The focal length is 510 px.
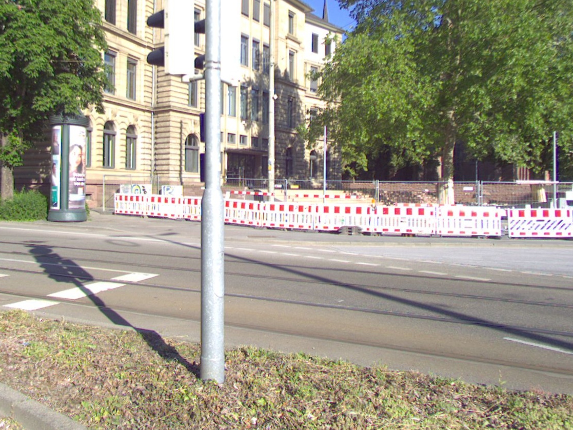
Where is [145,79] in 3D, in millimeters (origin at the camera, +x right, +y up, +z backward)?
(-9905, 9287, -34696)

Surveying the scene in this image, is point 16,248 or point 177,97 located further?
point 177,97

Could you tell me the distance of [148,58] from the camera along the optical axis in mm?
3414

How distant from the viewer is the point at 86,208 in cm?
2380

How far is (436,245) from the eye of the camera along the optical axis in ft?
53.1

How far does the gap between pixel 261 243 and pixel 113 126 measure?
20798 millimetres

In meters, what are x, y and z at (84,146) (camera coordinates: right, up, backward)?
(-8.62, 2.82, -20.84)

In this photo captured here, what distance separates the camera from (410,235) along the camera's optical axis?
800 inches

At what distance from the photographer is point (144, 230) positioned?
18720 mm

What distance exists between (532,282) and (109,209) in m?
25.0

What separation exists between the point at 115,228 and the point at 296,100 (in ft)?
113

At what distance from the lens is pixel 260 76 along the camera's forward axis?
150 feet

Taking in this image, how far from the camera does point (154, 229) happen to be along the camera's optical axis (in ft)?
63.3

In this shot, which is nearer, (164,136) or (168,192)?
(168,192)

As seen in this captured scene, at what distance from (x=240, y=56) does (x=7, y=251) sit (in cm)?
969

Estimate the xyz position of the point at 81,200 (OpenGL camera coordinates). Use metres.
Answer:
(-8.68, 0.54, -20.75)

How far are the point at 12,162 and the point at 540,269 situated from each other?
19859 millimetres

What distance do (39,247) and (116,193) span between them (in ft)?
59.1

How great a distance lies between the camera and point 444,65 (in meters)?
34.2

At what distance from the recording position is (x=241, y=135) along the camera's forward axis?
143 ft

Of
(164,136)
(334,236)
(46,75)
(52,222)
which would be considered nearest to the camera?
(334,236)

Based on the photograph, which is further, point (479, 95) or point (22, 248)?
point (479, 95)

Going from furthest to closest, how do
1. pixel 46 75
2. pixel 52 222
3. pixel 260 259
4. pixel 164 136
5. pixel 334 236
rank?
pixel 164 136
pixel 46 75
pixel 52 222
pixel 334 236
pixel 260 259
